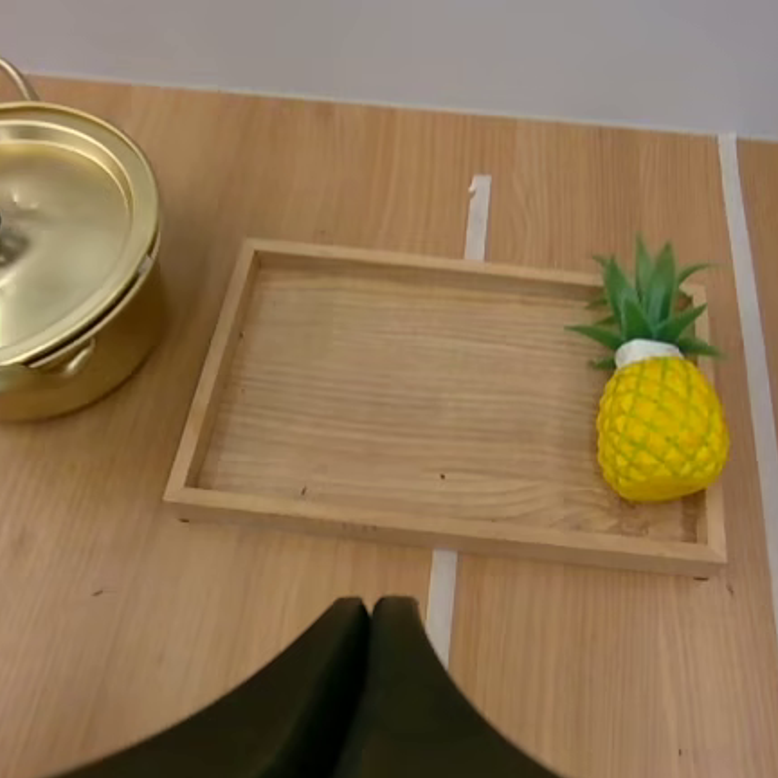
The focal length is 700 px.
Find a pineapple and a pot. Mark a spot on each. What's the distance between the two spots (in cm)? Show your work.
Pineapple: at (661, 433), depth: about 30.0 cm
Pot: at (18, 296), depth: about 31.1 cm
Offset in the image plane: about 29.1 cm
Depth offset = 31.1 - 30.0 = 1.1 cm
Straight-line distance = sqrt(offset in the image plane^2 + depth offset^2) = sqrt(29.1^2 + 1.1^2) = 29.1 cm
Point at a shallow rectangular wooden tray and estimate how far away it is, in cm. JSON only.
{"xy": [389, 397], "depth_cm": 36.7}
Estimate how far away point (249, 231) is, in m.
0.424
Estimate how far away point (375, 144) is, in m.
0.459
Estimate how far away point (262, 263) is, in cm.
39.7
